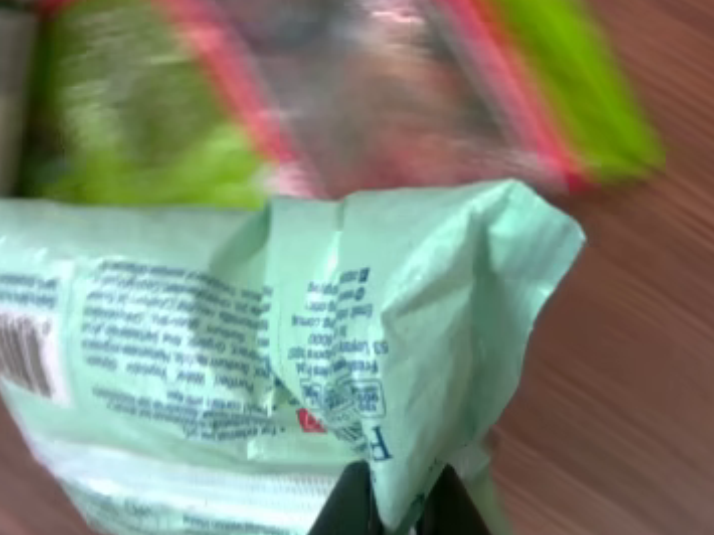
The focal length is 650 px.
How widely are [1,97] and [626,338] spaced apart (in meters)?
0.21

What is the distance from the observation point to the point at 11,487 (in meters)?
0.26

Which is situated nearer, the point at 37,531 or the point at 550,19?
the point at 550,19

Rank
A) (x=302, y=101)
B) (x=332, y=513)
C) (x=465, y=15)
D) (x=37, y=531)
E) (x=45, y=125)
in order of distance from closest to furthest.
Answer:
1. (x=332, y=513)
2. (x=465, y=15)
3. (x=302, y=101)
4. (x=45, y=125)
5. (x=37, y=531)

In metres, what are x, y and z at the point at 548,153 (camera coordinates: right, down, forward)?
(0.052, -0.031, 0.172)

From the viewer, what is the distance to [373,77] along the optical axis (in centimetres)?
18.5

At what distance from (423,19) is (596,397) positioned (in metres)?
0.12

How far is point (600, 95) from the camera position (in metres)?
0.18

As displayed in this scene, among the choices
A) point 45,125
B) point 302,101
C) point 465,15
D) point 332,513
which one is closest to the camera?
point 332,513

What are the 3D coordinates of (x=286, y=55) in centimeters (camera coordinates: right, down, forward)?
(-2.1, -6.4, 19.6)

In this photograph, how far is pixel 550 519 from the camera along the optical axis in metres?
0.21

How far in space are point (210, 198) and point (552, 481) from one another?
5.58 inches

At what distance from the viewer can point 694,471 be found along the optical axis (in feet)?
0.65

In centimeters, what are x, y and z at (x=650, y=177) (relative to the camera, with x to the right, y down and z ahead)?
(8.8, -2.7, 18.9)

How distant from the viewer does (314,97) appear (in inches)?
7.62

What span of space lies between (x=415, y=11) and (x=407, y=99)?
0.93 inches

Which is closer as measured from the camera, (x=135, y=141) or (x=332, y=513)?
(x=332, y=513)

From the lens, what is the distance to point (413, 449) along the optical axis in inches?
3.14

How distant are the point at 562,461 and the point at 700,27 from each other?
0.14 meters

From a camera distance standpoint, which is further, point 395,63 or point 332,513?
point 395,63

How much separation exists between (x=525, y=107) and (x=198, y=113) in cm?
9.9

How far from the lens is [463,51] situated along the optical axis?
172 millimetres

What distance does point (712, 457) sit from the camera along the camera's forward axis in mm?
195
